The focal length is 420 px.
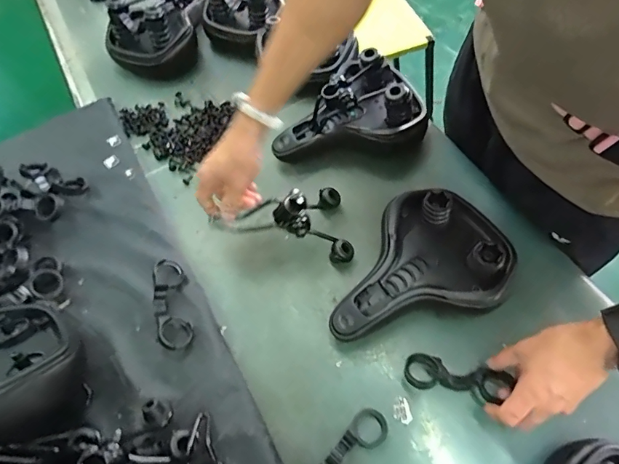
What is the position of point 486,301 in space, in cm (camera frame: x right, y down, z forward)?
(21.2, 8.3, 49.3)

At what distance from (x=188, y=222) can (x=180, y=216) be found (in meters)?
0.019

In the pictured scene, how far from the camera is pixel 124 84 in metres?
0.841

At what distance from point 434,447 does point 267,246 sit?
1.153ft

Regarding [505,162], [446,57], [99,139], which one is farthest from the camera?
[446,57]

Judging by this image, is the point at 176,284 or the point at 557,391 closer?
the point at 557,391

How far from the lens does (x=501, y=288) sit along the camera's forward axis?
0.488 m

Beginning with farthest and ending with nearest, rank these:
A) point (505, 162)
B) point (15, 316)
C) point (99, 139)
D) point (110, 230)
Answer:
point (99, 139) → point (110, 230) → point (505, 162) → point (15, 316)

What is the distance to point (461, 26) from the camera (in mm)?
2036

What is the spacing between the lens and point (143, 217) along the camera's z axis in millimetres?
661

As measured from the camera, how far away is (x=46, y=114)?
1.589 meters

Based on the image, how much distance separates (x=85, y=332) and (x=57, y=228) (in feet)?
0.560

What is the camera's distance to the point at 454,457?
1.555ft

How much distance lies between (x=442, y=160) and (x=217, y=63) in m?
0.487

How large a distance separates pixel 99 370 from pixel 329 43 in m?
0.484

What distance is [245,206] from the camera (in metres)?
0.555

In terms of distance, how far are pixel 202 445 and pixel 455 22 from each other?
7.237 ft

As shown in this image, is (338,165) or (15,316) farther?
(338,165)

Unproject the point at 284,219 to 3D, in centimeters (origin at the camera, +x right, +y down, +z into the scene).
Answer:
(-3.3, -1.7, 55.6)

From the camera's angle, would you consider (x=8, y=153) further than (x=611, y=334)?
Yes

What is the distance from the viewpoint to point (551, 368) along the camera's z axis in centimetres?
40.5

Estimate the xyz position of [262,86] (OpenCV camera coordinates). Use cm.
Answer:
(-5.1, -15.9, 45.4)

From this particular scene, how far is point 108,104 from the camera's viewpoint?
0.793 m
